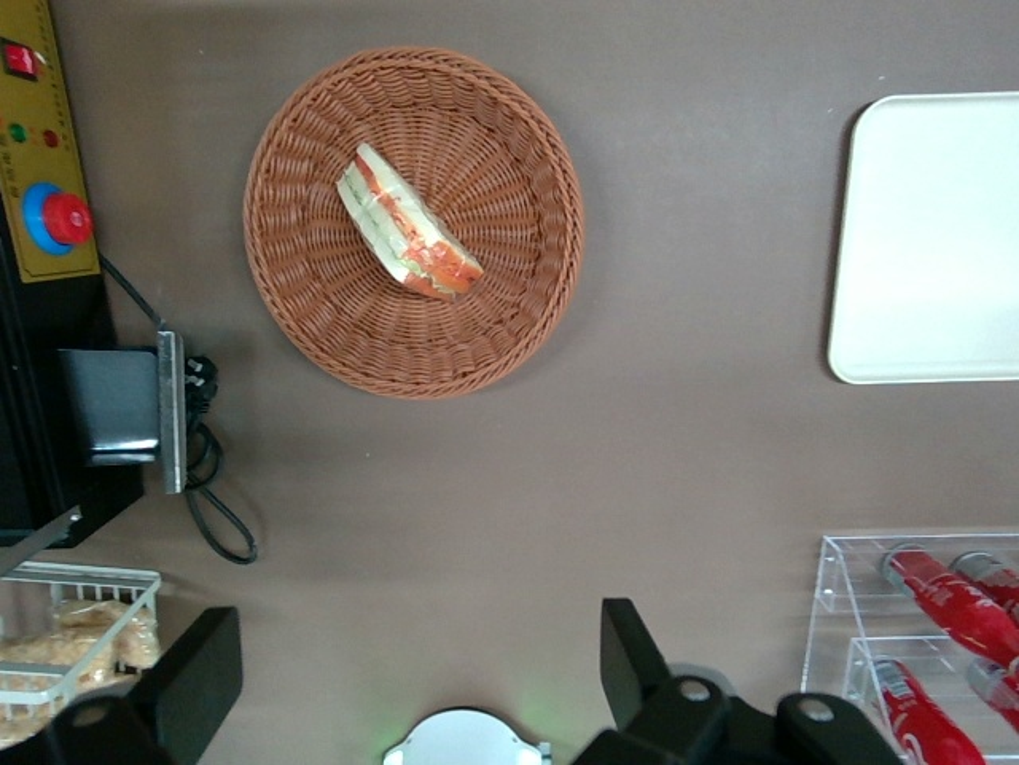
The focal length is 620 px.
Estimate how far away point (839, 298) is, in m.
0.595
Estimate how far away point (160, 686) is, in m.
0.110
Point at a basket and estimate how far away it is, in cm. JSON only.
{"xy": [510, 319], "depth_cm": 57.9}
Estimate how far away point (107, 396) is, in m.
0.547
